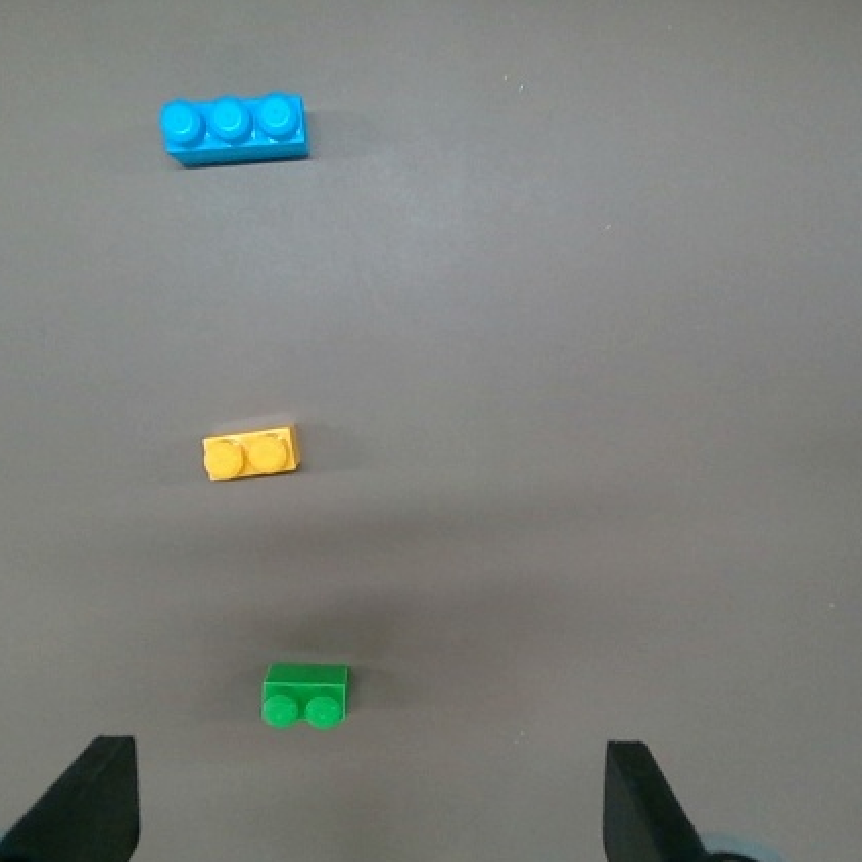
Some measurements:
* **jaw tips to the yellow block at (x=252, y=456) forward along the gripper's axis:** 400 millimetres
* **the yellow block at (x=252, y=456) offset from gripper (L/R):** left by 113 millimetres
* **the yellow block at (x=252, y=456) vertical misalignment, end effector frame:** up by 28 millimetres
